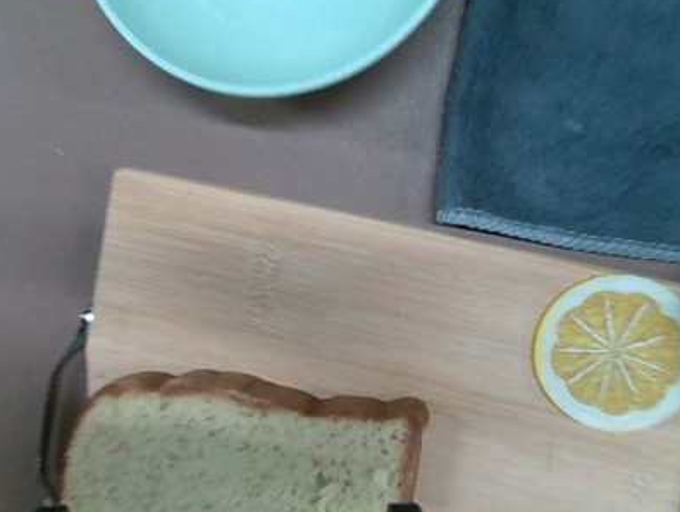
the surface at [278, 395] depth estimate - 10.3 inches.
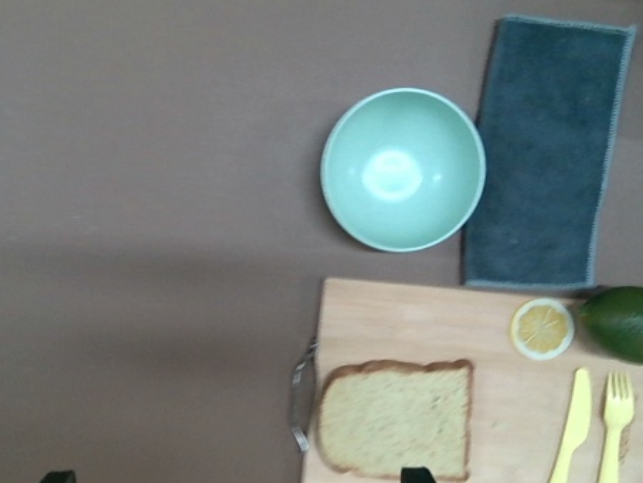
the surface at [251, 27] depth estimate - 19.6 inches.
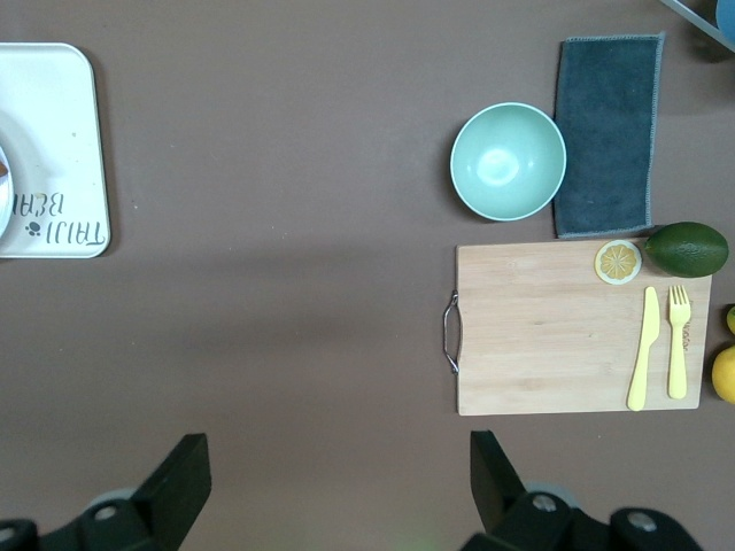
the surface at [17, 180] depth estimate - 22.6 inches.
